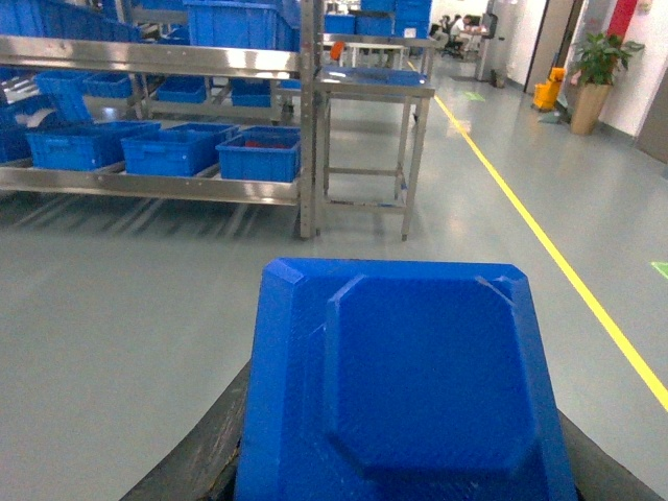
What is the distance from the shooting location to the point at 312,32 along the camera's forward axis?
171.1 cm

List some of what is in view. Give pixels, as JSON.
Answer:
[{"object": "shelf", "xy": [157, 185]}]

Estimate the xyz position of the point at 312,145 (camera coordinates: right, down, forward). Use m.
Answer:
(-0.149, -0.549, 2.005)

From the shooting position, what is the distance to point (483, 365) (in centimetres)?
6.4

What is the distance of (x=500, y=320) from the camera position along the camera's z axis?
0.066 meters

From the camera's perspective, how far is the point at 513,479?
61mm

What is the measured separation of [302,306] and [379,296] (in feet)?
0.039

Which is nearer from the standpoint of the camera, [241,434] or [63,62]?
[241,434]

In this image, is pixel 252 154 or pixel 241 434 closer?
pixel 241 434

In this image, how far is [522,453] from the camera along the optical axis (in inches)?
2.40

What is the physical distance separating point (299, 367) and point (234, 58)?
1.835 metres

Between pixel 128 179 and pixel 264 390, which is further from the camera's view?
pixel 128 179

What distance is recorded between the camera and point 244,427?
2.51 inches

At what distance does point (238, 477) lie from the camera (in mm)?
60

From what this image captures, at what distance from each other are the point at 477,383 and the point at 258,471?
0.035 meters

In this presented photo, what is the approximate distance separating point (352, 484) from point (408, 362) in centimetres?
2.0

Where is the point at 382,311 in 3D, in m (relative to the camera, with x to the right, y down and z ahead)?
(0.006, 0.008, 0.065)

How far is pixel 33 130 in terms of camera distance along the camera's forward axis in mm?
2125
